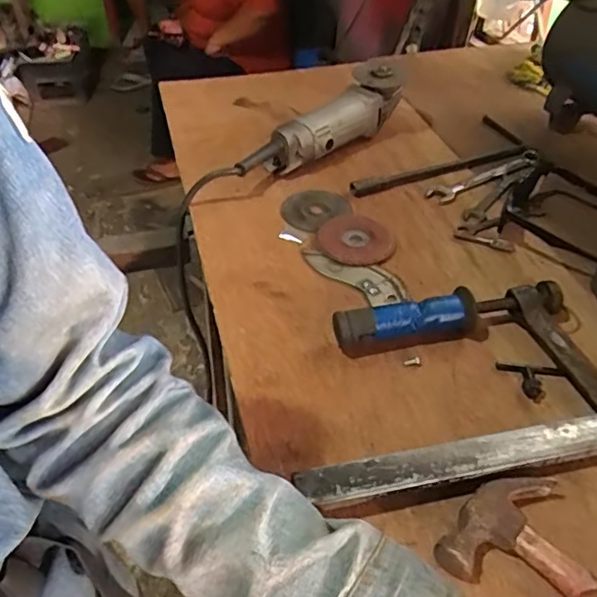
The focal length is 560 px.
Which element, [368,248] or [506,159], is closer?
[368,248]

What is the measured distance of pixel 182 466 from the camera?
300 mm

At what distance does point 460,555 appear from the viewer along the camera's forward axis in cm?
37.4

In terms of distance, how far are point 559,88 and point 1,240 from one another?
823 mm

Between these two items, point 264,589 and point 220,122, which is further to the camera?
point 220,122

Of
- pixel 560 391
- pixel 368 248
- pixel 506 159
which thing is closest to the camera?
pixel 560 391

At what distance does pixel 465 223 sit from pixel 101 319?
49.5cm

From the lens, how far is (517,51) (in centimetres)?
102.2

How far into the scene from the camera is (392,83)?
0.80m

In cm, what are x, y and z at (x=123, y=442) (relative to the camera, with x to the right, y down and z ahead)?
(-9.3, 7.6, 30.0)

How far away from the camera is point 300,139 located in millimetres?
737

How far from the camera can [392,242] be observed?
0.65 metres

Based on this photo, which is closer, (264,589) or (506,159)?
(264,589)

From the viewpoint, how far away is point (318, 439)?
0.47 m

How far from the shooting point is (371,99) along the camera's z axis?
31.29 inches

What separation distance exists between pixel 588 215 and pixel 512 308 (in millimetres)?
243

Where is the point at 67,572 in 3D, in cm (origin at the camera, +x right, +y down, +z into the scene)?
(-15.3, 18.2, 37.5)

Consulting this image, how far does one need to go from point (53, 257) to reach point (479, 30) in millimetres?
1244

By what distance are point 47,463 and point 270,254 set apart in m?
0.38

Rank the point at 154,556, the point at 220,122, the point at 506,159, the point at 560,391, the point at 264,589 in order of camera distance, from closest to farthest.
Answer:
the point at 264,589 → the point at 154,556 → the point at 560,391 → the point at 506,159 → the point at 220,122

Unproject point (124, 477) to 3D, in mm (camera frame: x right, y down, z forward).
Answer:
(-92, 94, 298)

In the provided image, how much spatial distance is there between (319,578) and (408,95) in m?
0.82

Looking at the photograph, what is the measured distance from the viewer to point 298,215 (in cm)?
69.1
